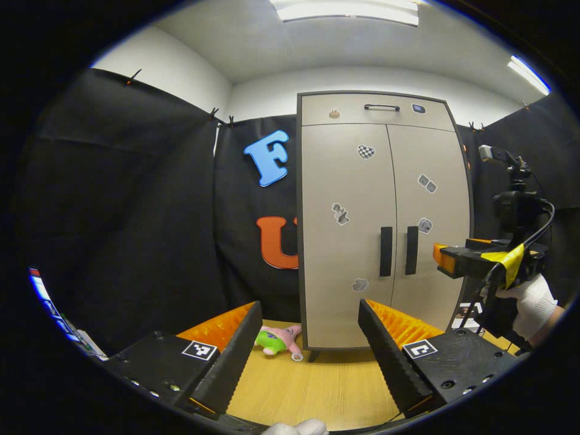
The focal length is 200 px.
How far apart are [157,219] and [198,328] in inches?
30.82

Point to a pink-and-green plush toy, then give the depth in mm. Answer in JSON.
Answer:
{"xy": [278, 339], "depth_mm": 635}

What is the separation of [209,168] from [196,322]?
91.2 centimetres

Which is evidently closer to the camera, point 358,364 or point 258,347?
point 358,364

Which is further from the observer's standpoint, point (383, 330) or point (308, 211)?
point (308, 211)

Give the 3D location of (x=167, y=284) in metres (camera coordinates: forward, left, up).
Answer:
(0.686, 0.553, -0.325)

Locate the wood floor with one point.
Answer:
(322, 386)

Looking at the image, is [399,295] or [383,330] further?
[399,295]

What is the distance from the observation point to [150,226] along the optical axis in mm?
656

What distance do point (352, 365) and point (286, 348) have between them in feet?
0.921

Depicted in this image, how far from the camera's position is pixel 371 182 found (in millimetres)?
460

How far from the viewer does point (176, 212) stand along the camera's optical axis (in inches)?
30.28

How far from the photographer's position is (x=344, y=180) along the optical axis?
1.555 feet

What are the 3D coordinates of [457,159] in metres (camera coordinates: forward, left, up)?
(0.392, -0.489, 0.204)

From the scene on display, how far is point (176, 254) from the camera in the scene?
753 millimetres

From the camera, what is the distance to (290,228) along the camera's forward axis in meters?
0.938

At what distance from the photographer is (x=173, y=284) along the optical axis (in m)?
0.711

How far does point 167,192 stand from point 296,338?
36.83 inches

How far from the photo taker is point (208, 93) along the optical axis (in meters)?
1.183
